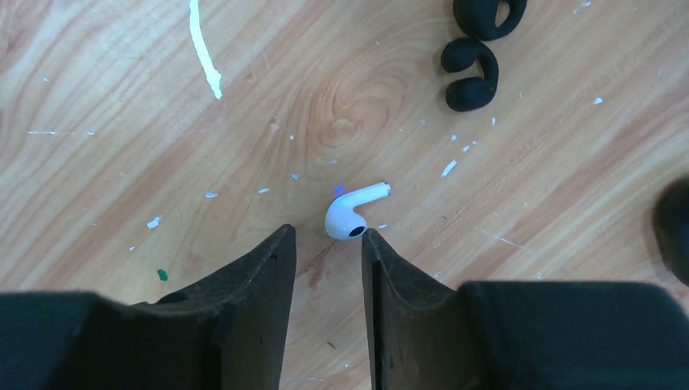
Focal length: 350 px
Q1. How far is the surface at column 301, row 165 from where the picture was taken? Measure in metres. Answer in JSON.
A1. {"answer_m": 0.141}

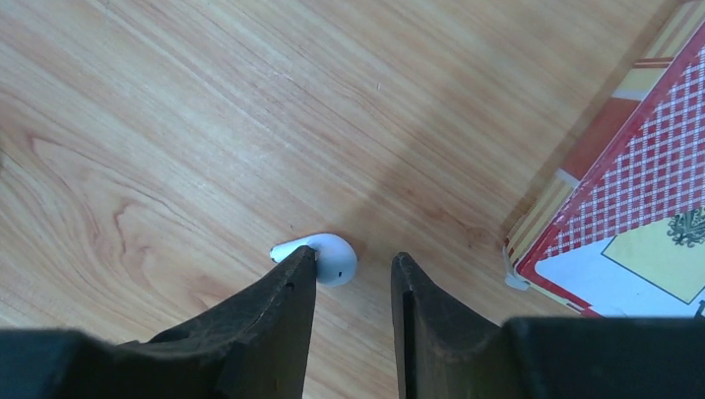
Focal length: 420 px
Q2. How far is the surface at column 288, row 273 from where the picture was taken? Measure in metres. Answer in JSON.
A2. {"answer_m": 0.117}

